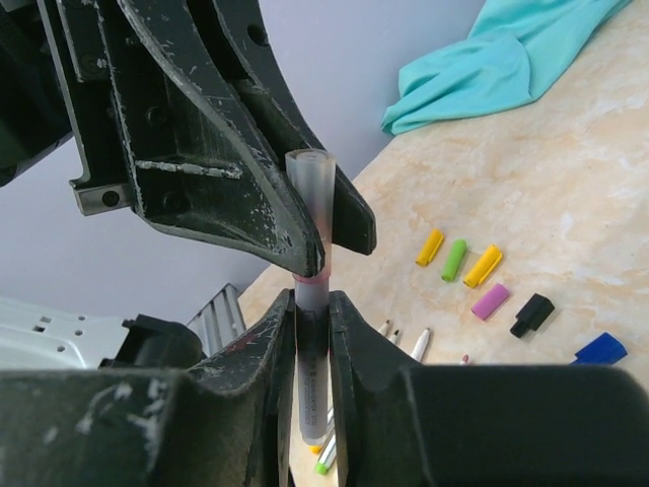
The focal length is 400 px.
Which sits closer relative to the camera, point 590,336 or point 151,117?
point 151,117

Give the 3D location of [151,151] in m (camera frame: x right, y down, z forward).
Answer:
(-0.059, -0.033, 0.135)

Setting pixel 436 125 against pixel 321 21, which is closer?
pixel 436 125

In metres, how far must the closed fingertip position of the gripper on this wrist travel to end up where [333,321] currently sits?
0.039

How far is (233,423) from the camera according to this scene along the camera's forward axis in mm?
51

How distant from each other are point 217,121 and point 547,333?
26.2 cm

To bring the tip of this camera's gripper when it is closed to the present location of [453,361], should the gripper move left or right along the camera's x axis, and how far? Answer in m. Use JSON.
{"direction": "right", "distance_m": 0.103}

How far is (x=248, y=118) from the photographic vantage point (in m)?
0.112

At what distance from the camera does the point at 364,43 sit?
653 millimetres

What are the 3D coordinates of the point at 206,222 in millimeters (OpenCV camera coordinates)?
(-40, -8, 136)

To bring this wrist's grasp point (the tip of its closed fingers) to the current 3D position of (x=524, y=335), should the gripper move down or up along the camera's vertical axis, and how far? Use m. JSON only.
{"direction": "down", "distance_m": 0.043}

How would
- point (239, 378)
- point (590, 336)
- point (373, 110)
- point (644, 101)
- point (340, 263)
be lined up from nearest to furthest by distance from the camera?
point (239, 378) → point (590, 336) → point (644, 101) → point (340, 263) → point (373, 110)

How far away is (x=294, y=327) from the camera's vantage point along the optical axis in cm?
12.4

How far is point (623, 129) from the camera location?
0.342 meters

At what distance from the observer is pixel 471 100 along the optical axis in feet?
1.715

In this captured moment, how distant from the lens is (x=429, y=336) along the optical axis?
333mm

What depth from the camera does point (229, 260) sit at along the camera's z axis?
694mm

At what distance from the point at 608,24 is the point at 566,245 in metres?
0.329

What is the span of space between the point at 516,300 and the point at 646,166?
144 mm

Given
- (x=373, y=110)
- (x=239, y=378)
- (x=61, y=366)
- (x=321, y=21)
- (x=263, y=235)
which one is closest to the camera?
(x=239, y=378)

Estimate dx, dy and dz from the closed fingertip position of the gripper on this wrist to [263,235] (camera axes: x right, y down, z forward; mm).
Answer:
(-14, -23, -35)

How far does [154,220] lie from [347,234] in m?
0.072

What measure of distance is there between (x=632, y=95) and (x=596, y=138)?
0.054 m

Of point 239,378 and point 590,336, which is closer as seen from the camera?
point 239,378

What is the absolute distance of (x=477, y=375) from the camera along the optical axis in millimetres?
34

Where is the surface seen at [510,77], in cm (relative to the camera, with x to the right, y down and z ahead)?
(23.2, -21.0, 48.9)

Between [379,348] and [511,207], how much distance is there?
330 mm
